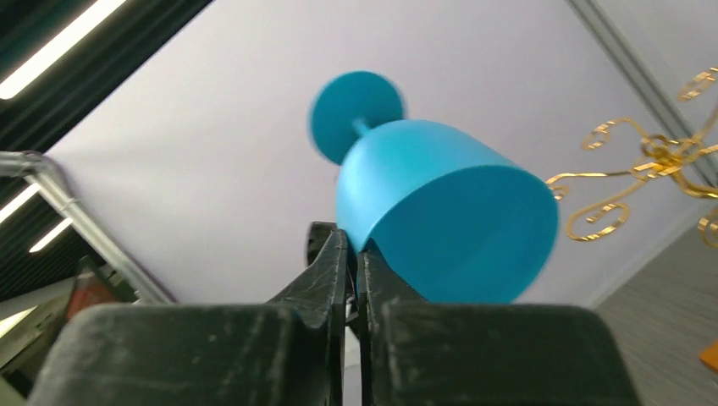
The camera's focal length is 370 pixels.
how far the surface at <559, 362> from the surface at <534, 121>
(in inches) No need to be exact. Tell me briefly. roughly 32 inches
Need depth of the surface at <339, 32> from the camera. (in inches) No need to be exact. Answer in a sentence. It's roughly 28 inches from the lens.
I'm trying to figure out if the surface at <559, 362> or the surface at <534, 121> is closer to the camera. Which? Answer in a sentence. That would be the surface at <559, 362>.
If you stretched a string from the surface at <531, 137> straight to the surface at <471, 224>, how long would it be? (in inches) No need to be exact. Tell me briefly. Somewhere around 27 inches.
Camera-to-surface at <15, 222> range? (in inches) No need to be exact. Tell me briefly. About 89 inches from the camera.
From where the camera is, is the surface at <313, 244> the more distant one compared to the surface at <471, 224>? yep
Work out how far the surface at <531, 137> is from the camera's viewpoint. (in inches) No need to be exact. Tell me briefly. Approximately 30 inches.
